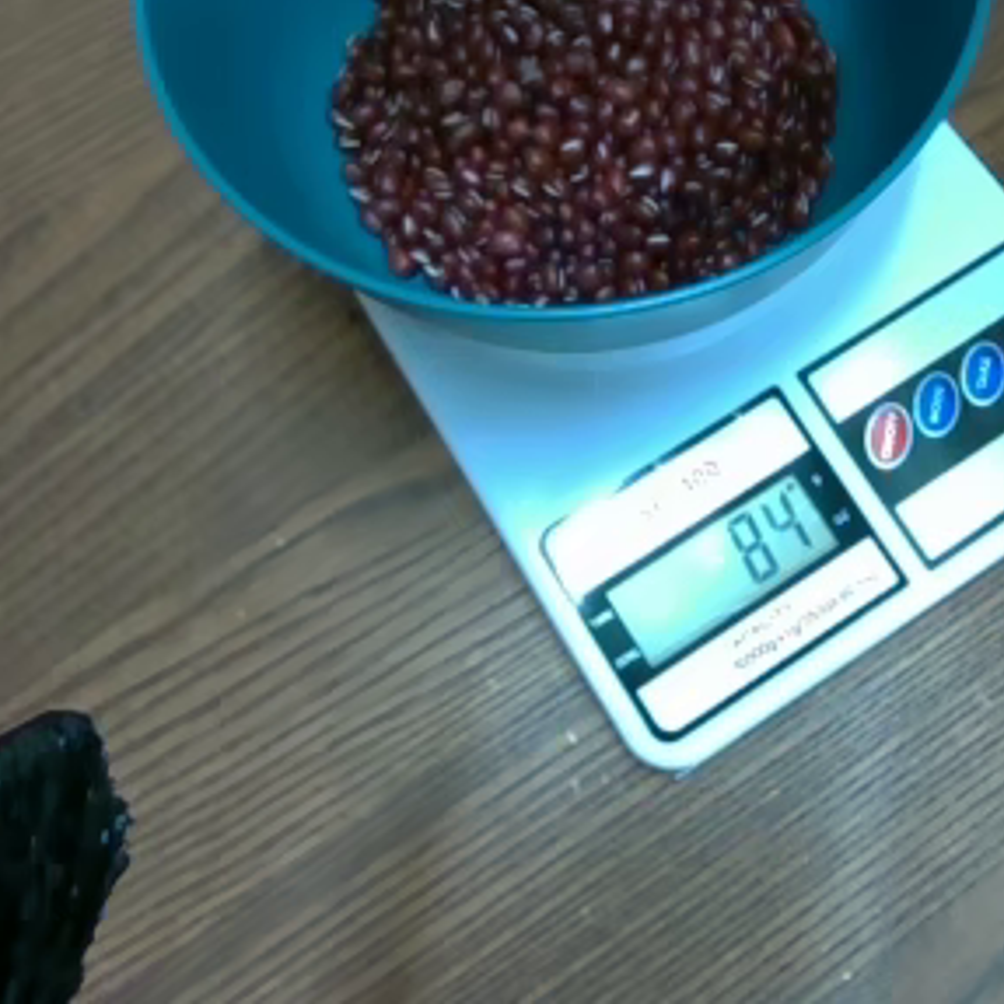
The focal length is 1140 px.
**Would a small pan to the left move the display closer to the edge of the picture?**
yes

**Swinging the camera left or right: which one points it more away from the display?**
left

